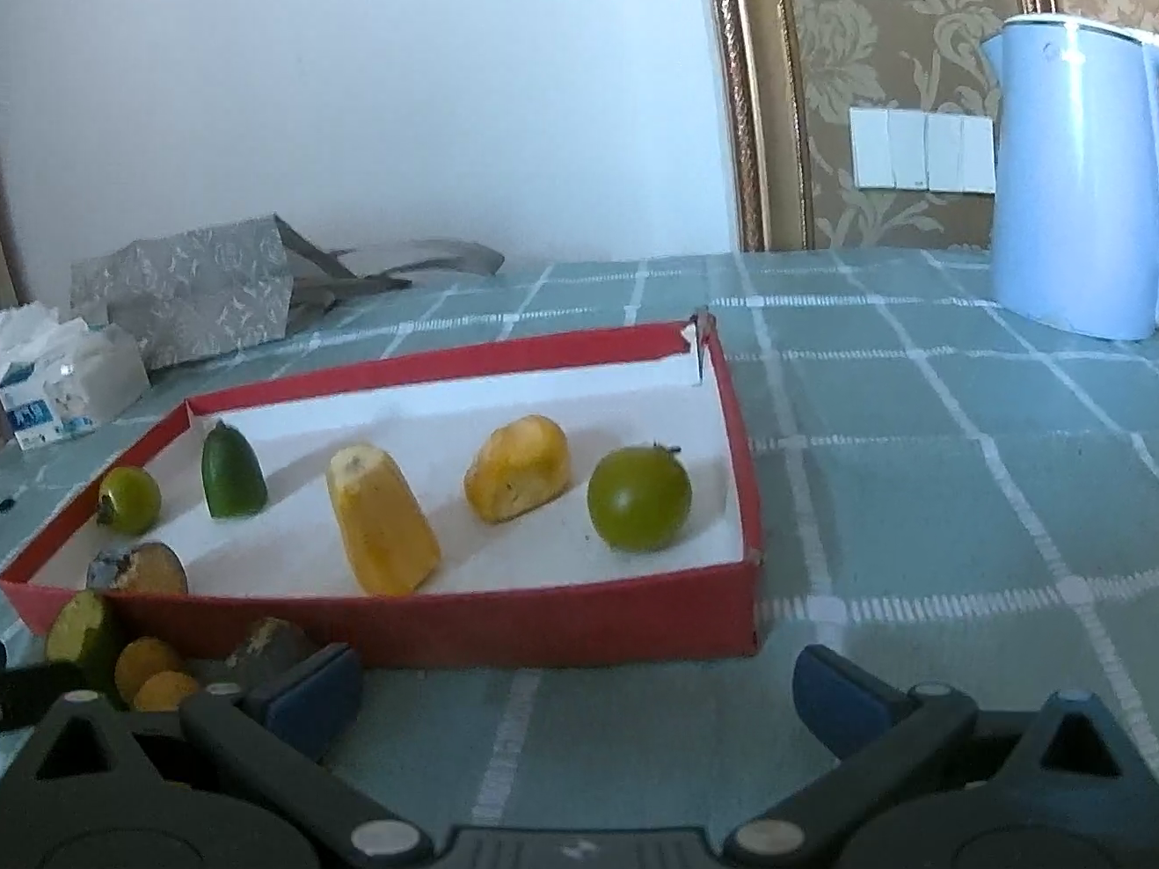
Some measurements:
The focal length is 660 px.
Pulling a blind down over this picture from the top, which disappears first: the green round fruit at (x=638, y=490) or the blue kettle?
the blue kettle
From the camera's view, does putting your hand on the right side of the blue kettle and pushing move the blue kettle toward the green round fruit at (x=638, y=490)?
yes
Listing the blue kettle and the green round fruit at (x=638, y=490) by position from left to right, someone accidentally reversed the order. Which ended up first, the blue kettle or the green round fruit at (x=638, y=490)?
the blue kettle
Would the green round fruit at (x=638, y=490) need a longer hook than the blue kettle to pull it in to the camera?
no
